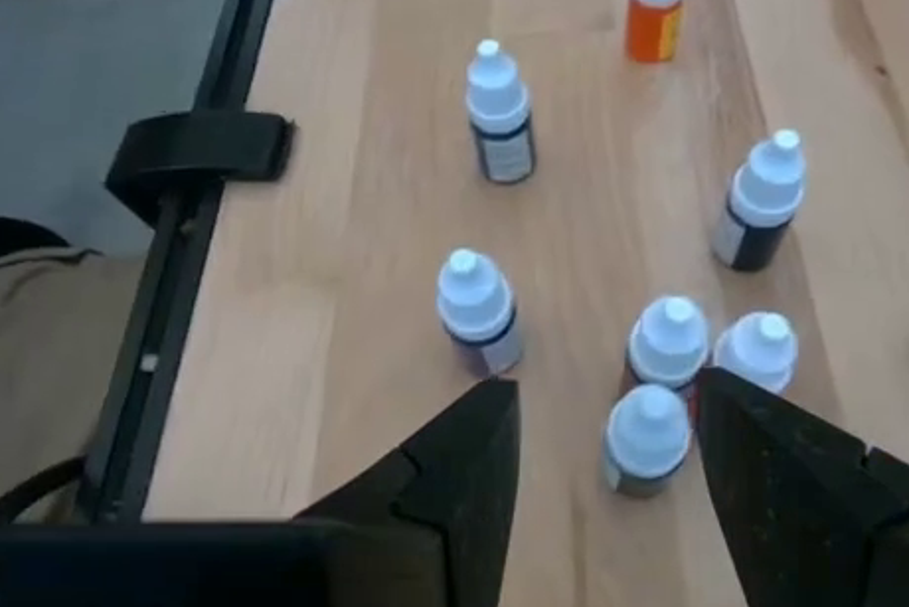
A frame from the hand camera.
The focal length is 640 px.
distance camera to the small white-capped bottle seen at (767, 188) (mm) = 159
